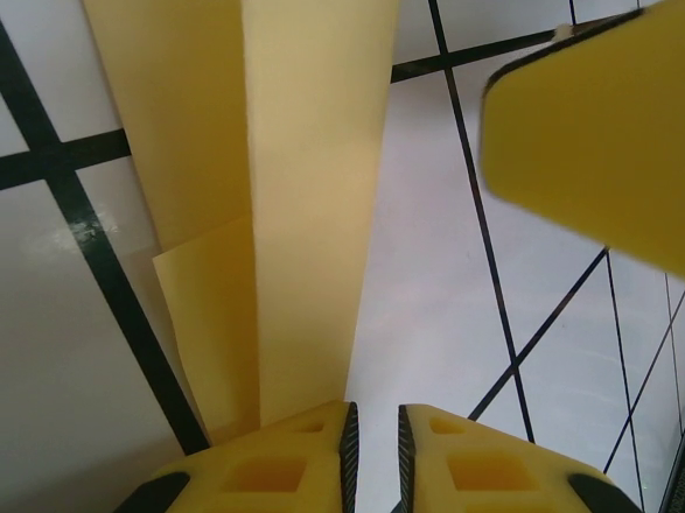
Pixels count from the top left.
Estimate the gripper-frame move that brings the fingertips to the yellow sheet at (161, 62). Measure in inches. left 1.3 / up 2.7 / forward 0.3
